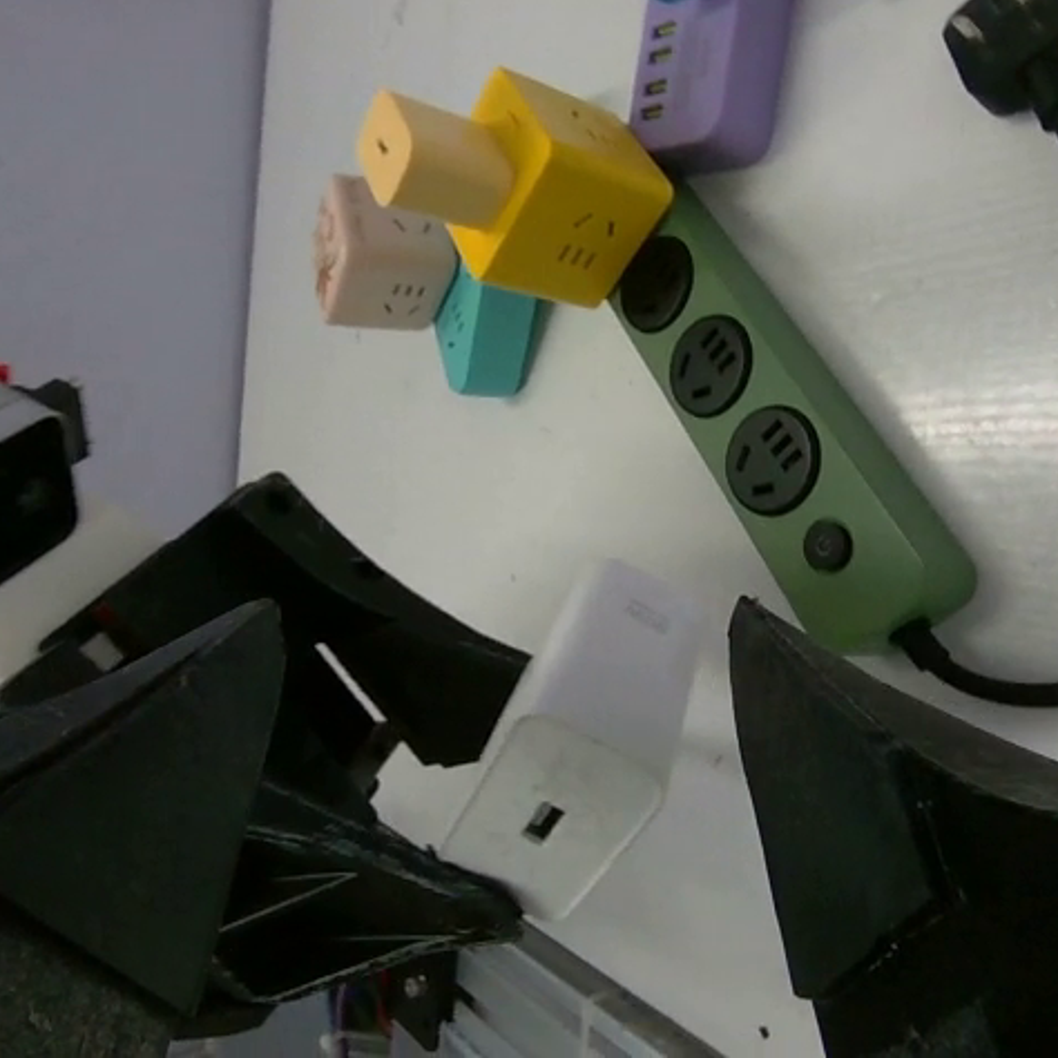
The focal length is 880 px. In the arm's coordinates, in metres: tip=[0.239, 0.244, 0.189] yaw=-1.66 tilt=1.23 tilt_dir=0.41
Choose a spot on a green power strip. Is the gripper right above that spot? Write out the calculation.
Green power strip: pixel (864, 561)
Going straight down, the gripper lands at: (1018, 619)
Error right in the picture: about -0.030 m
Error up in the picture: about 0.016 m
Picture right, in the arm's axes = (cos(yaw), sin(yaw)) = (cos(-1.66), sin(-1.66)) = (-0.089, -0.996)
Picture up, in the arm's axes = (-sin(yaw), cos(yaw)) = (0.996, -0.089)
Move = error right * picture right + error up * picture up = -0.030 * (-0.089, -0.996) + 0.016 * (0.996, -0.089) = (0.019, 0.028) m
New position = tip + move = (0.239, 0.244) + (0.019, 0.028) = (0.258, 0.272) m
Distance to move = sqrt(0.019^2 + 0.028^2) = 0.034 m
Lined up (within 0.02 m)? 0.034 >= 0.02, so no
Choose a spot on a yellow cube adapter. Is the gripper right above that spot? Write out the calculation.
Yellow cube adapter: pixel (547, 193)
Going straight down, the gripper lands at: (1018, 619)
Error right in the picture: about -0.107 m
Error up in the picture: about 0.146 m
Picture right, in the arm's axes = (cos(yaw), sin(yaw)) = (cos(-1.66), sin(-1.66)) = (-0.089, -0.996)
Picture up, in the arm's axes = (-sin(yaw), cos(yaw)) = (0.996, -0.089)
Move = error right * picture right + error up * picture up = -0.107 * (-0.089, -0.996) + 0.146 * (0.996, -0.089) = (0.155, 0.094) m
New position = tip + move = (0.239, 0.244) + (0.155, 0.094) = (0.394, 0.338) m
Distance to move = sqrt(0.155^2 + 0.094^2) = 0.181 m
Lined up (within 0.02 m)? 0.181 >= 0.02, so no
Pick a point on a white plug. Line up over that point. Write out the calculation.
White plug: pixel (576, 762)
Going straight down, the gripper lands at: (1018, 619)
Error right in the picture: about -0.006 m
Error up in the picture: about -0.026 m
Picture right, in the arm's axes = (cos(yaw), sin(yaw)) = (cos(-1.66), sin(-1.66)) = (-0.089, -0.996)
Picture up, in the arm's axes = (-sin(yaw), cos(yaw)) = (0.996, -0.089)
Move = error right * picture right + error up * picture up = -0.006 * (-0.089, -0.996) + (-0.026) * (0.996, -0.089) = (-0.025, 0.008) m
New position = tip + move = (0.239, 0.244) + (-0.025, 0.008) = (0.214, 0.252) m
Distance to move = sqrt((-0.025)^2 + 0.008^2) = 0.026 m
Lined up before moving (within 0.02 m)? 0.026 >= 0.02, so no
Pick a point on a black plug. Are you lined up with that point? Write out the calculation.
Black plug: pixel (1010, 32)
Going straight down, the gripper lands at: (1018, 619)
Error right in the picture: about 0.020 m
Error up in the picture: about 0.160 m
Picture right, in the arm's axes = (cos(yaw), sin(yaw)) = (cos(-1.66), sin(-1.66)) = (-0.089, -0.996)
Picture up, in the arm's axes = (-sin(yaw), cos(yaw)) = (0.996, -0.089)
Move = error right * picture right + error up * picture up = 0.020 * (-0.089, -0.996) + 0.160 * (0.996, -0.089) = (0.158, -0.034) m
New position = tip + move = (0.239, 0.244) + (0.158, -0.034) = (0.397, 0.210) m
Distance to move = sqrt(0.158^2 + (-0.034)^2) = 0.162 m
Lined up (within 0.02 m)? 0.162 >= 0.02, so no
